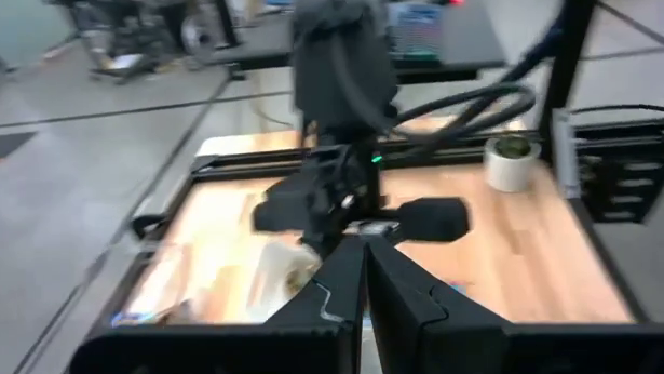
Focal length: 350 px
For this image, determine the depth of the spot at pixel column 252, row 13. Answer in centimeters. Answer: 116 cm
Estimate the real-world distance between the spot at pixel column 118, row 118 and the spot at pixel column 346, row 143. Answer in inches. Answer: 143 in
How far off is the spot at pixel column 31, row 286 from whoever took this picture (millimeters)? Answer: 1869 mm
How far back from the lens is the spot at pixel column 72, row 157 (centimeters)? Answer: 284 cm
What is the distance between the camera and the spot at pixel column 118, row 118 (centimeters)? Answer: 324 cm
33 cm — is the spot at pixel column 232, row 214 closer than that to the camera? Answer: no
